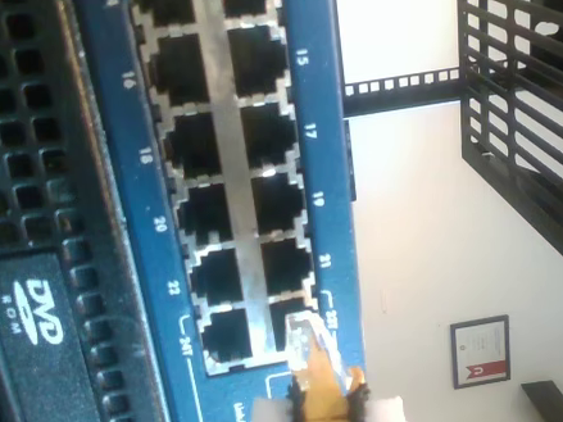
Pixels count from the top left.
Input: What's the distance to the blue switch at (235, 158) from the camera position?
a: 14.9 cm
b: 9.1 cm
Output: a
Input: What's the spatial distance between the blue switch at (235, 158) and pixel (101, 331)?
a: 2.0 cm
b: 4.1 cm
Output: b
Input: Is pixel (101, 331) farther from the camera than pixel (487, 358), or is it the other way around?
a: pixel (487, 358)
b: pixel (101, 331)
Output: a
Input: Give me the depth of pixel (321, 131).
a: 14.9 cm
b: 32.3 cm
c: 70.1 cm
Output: a
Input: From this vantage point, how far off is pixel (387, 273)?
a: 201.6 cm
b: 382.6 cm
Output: b
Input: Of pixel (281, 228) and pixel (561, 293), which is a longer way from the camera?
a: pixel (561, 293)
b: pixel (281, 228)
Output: a
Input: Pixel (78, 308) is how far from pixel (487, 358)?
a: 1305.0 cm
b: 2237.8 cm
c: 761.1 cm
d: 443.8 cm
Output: d
